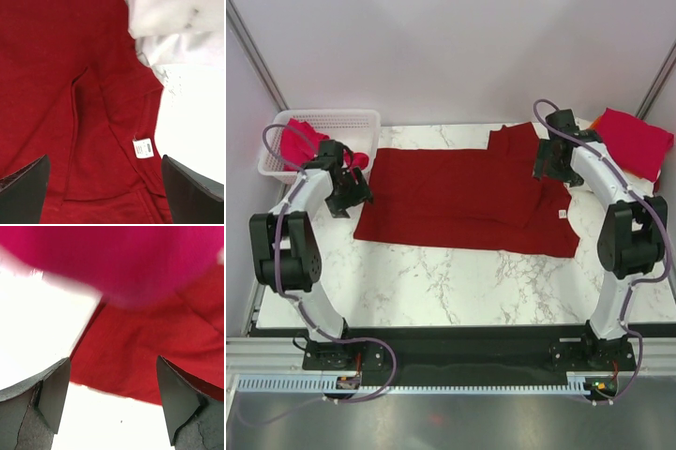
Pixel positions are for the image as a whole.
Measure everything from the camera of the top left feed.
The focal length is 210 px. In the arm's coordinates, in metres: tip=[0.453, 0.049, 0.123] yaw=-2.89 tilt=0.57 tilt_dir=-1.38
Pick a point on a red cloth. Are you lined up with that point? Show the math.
Red cloth: at (4, 82)
Where the gripper would land: (102, 123)
Error right in the image ≈ -0.104 m
Error up in the image ≈ 0.048 m
Image right, in the arm's axes = (cos(yaw), sin(yaw)) = (cos(-2.89), sin(-2.89)) = (-0.969, -0.249)
Image up, in the arm's axes = (-sin(yaw), cos(yaw)) = (0.249, -0.969)
Move = error right * image right + error up * image up = -0.104 * (-0.969, -0.249) + 0.048 * (0.249, -0.969) = (0.113, -0.021) m
Target = tip + move = (0.453, 0.049) + (0.113, -0.021) = (0.566, 0.028) m
Length of the move = sqrt(0.113^2 + (-0.021)^2) = 0.115 m
Lined up (within 0.02 m)? 0.115 >= 0.02, so no
